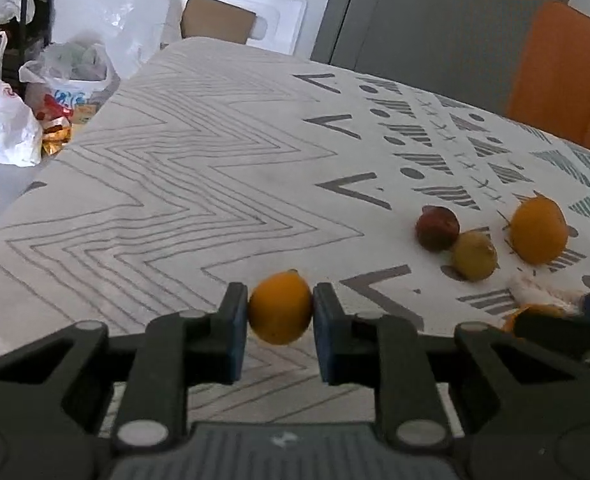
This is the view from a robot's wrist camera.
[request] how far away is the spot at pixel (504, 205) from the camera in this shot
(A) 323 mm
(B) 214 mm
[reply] (A) 323 mm
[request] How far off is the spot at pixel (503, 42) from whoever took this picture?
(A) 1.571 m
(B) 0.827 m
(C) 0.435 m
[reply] (A) 1.571 m
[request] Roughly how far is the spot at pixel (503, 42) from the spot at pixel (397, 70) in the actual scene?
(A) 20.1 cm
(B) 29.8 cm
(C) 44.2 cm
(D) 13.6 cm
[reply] (C) 44.2 cm
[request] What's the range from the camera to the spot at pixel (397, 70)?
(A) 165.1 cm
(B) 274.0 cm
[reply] (A) 165.1 cm
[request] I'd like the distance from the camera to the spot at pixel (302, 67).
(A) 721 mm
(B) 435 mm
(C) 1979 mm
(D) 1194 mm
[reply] (B) 435 mm
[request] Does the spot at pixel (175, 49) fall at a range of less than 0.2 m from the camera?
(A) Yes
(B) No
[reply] (B) No
